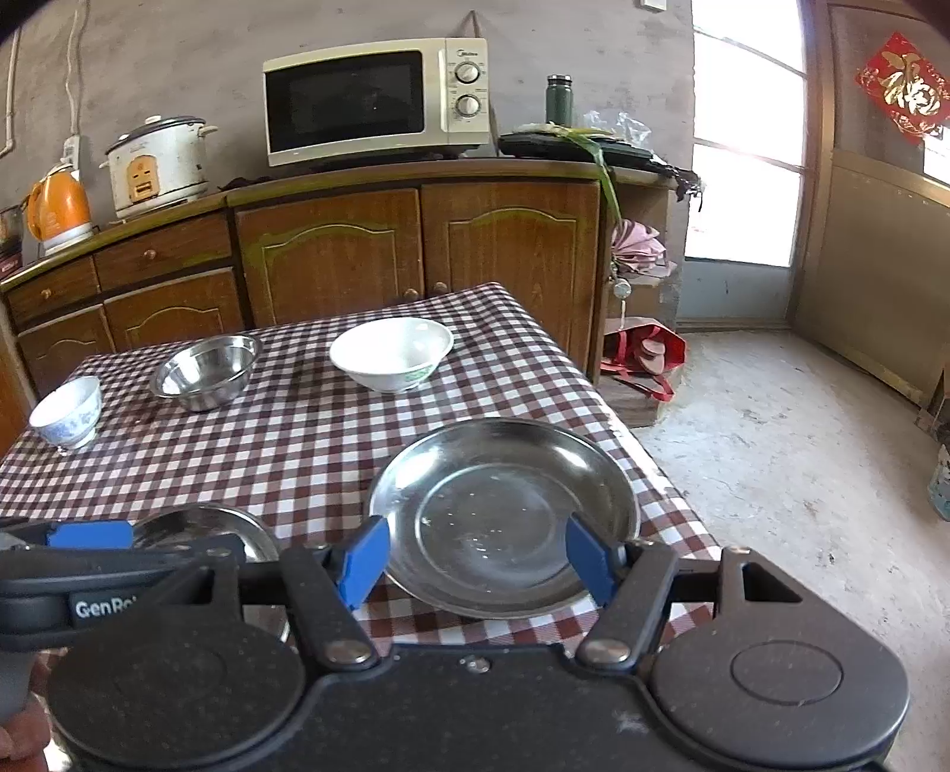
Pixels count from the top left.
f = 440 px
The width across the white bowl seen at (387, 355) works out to 14.1 centimeters.
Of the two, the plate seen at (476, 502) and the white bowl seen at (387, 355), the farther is the white bowl.
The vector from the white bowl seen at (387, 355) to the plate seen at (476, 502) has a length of 27.9 centimeters.
